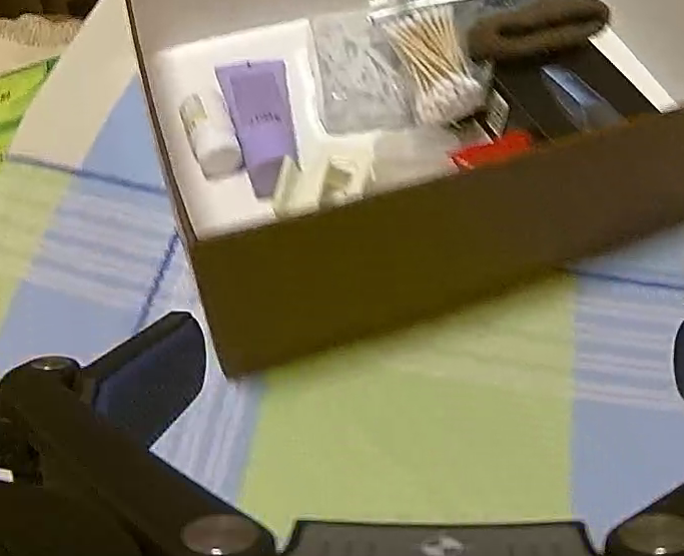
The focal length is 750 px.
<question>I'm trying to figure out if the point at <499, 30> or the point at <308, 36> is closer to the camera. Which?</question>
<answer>point at <499, 30></answer>
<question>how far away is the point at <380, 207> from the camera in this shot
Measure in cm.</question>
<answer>28.0</answer>
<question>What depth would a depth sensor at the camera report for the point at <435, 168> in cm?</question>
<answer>42.6</answer>
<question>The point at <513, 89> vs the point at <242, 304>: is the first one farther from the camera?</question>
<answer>Yes.</answer>
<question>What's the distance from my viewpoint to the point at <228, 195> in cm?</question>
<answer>42.0</answer>
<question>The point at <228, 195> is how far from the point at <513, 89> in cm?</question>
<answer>17.4</answer>
